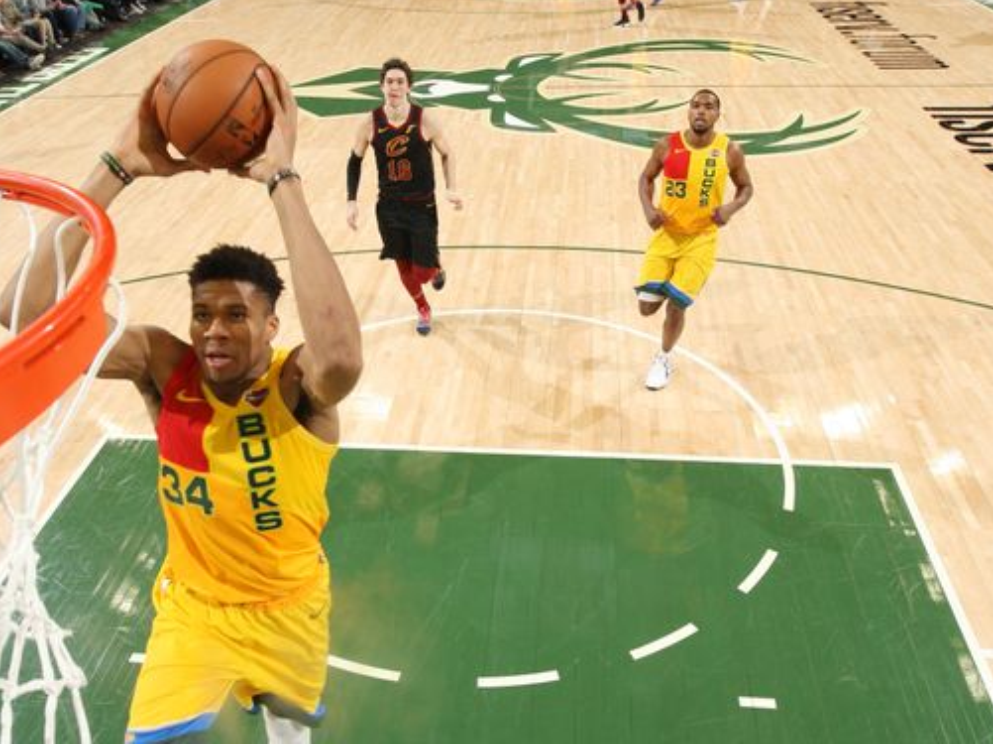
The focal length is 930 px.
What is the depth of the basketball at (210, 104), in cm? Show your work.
Opposite edges: (212, 38), (212, 169)
Physical span ≈ 30.9 cm
Apparent span = 169 − 38 = 131 px
Distance from the camera = focal length × physical span ÷ apparent span = 930 × 30.9 ÷ 131 = 219.4 cm
